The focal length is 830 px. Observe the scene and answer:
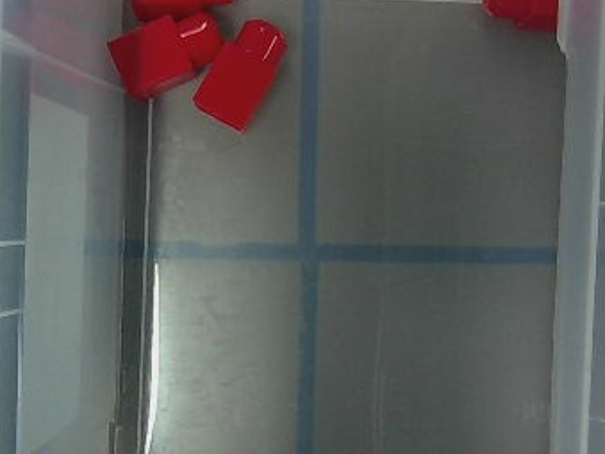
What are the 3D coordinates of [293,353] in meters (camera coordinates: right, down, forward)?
(-0.005, 0.074, 0.484)

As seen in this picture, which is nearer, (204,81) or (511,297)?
(204,81)

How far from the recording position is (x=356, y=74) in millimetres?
482

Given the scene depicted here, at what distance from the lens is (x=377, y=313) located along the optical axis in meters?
0.49

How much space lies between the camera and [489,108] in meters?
0.49

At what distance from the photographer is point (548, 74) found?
48.7 centimetres

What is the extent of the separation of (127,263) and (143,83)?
0.11 meters

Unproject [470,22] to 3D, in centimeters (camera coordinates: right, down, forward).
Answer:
(9.4, -11.5, 48.4)

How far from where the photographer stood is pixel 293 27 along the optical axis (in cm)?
47.9

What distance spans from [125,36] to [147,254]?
4.87 inches

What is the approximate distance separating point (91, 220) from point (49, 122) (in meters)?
0.08

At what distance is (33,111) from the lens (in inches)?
13.41

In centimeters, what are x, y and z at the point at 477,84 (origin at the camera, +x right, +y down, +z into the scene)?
(9.9, -8.0, 48.5)

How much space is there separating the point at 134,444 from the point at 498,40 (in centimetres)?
31.4

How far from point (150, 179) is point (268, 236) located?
0.250 ft

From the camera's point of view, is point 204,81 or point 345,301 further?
point 345,301

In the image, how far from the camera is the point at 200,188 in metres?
0.48

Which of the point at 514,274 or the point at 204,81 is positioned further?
the point at 514,274

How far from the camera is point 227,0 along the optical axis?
0.46 meters

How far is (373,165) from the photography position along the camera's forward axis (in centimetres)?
48.4

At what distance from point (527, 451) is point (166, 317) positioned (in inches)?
8.88
